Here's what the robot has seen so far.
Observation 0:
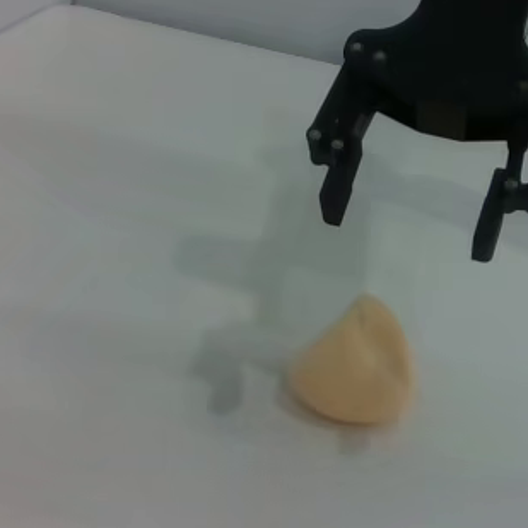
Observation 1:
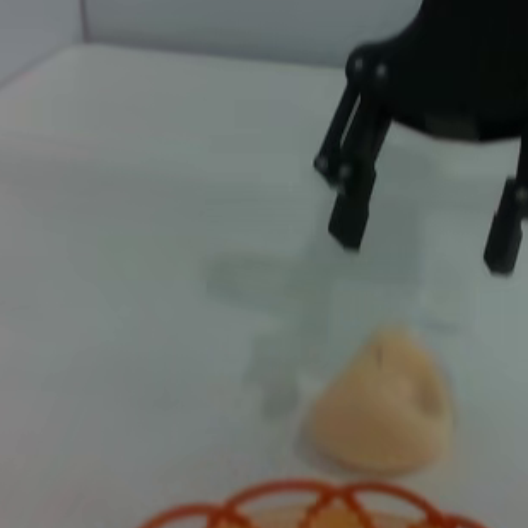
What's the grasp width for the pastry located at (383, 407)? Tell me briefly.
In reality, the pastry located at (383, 407) is 5.3cm wide.
